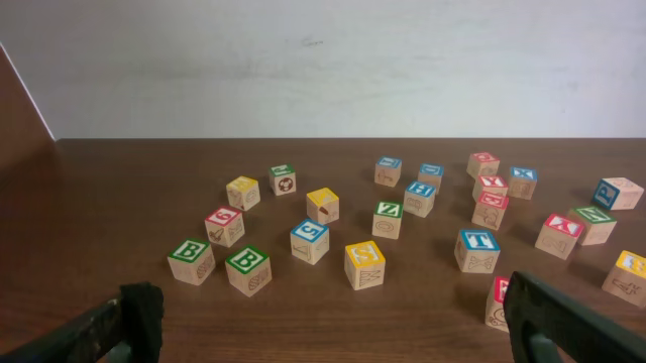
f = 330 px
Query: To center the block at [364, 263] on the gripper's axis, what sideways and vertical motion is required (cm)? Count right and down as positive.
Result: (3.8, 12.6)
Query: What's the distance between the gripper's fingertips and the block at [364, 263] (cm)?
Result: 21.2
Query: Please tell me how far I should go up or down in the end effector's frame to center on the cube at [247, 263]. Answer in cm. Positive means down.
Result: 12.8
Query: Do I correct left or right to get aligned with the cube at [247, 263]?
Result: left
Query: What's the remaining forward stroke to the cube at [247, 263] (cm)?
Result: 16.7
